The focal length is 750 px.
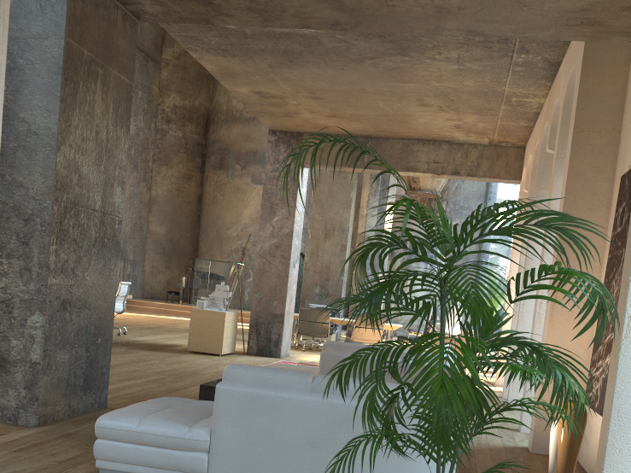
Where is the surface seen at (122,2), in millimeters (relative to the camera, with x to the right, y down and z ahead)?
(-1499, -1792, 6208)

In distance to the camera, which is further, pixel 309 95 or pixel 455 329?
pixel 455 329

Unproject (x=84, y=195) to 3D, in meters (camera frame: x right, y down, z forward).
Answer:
(-1.76, -0.30, 5.84)

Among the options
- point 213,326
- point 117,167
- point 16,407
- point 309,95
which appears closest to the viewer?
point 16,407

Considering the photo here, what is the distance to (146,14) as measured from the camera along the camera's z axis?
643 centimetres

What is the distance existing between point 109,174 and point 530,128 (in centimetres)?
692

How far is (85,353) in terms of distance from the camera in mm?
5964

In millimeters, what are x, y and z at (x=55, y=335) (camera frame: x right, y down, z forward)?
(-1919, 723, 5493)

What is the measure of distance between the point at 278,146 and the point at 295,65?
3818mm

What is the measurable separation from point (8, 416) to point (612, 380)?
13.5 feet

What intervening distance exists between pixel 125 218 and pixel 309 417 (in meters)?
23.2

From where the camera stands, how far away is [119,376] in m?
8.40

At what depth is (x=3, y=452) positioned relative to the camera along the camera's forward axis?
4481mm

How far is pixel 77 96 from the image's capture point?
5.68 m

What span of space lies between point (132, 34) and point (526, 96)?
5144mm

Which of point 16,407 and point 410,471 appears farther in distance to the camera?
point 16,407

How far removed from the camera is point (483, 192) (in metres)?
18.8

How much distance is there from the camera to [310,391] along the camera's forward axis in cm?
412

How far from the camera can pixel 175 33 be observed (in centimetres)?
875

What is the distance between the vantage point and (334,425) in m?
3.94

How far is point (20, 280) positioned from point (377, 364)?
3.51 m

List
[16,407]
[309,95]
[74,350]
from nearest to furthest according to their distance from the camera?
[16,407] < [74,350] < [309,95]
